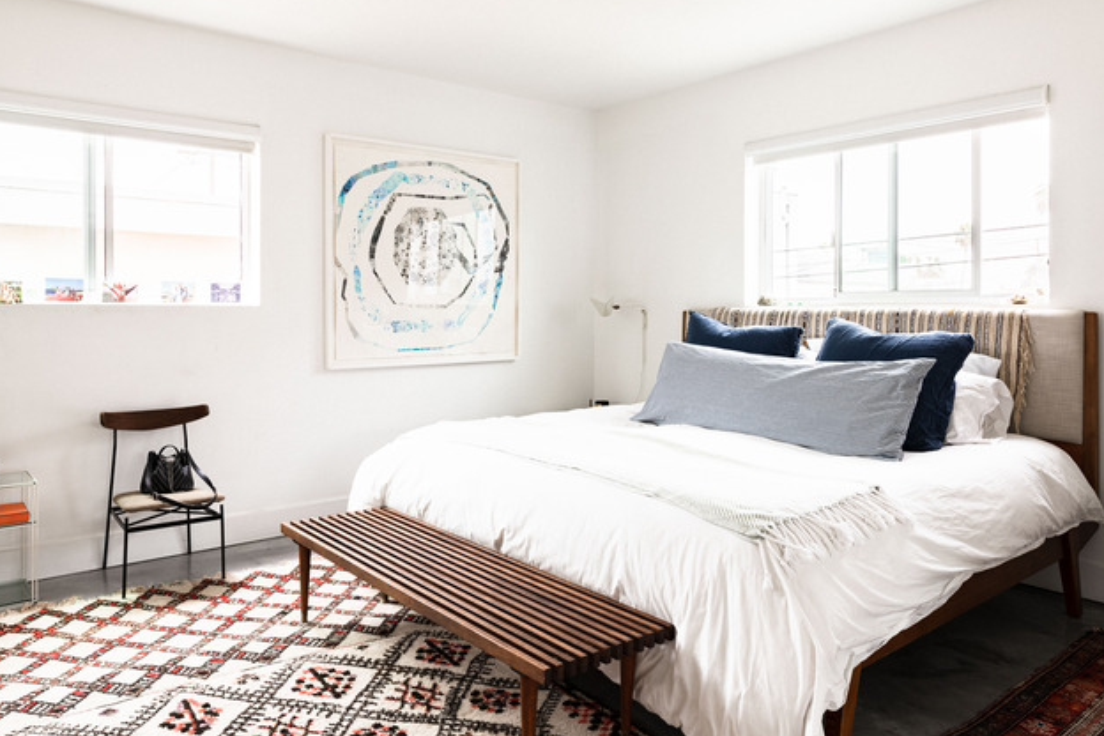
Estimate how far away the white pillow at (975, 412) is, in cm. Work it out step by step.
Edge pixels: (966, 371), (966, 444)
Physical span ≈ 31.1 cm
Span in the image = 444 - 371 = 73 px
Focal length ≈ 760 px
Depth = focal length × physical span / span in the image = 760 × 31.1 / 73 = 323.8 cm
